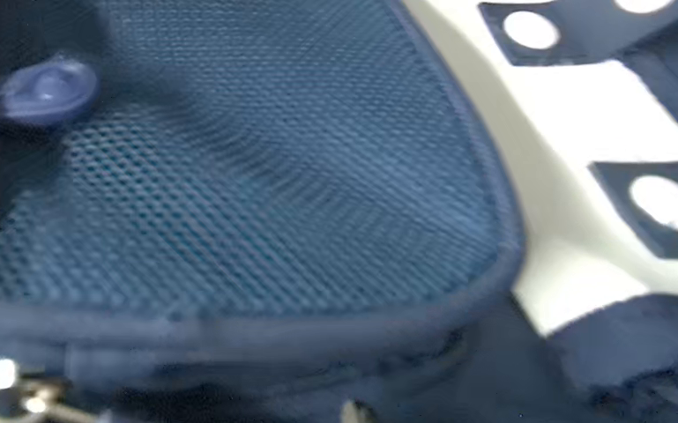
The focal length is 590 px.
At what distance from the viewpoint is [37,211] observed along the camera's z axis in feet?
0.297

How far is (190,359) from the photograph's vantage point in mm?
91

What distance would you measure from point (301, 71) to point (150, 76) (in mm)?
36

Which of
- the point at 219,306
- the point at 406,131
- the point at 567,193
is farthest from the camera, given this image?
the point at 567,193

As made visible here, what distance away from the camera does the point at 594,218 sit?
160mm

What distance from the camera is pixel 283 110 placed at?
0.426ft

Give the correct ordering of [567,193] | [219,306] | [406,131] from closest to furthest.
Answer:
[219,306], [406,131], [567,193]

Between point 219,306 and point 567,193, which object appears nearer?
point 219,306

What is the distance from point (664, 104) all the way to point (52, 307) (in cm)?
16.9

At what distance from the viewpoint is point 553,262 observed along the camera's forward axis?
151mm

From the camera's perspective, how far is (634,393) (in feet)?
0.466

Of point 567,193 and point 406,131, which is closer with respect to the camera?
point 406,131

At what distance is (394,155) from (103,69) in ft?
0.211

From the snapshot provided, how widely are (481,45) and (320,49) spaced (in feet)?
0.221

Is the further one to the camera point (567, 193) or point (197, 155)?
point (567, 193)

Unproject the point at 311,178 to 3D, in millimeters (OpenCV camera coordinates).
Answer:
(-6, -7, 121)

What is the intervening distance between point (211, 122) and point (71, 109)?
0.029m

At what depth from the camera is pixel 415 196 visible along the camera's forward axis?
0.127 meters

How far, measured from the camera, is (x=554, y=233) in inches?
6.13

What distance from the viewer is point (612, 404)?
14.2 centimetres

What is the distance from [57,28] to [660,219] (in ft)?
0.472

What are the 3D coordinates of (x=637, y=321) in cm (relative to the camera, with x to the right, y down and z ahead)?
(5.7, 1.9, 14.4)

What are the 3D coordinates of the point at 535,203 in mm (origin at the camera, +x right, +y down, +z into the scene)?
(45, -4, 160)
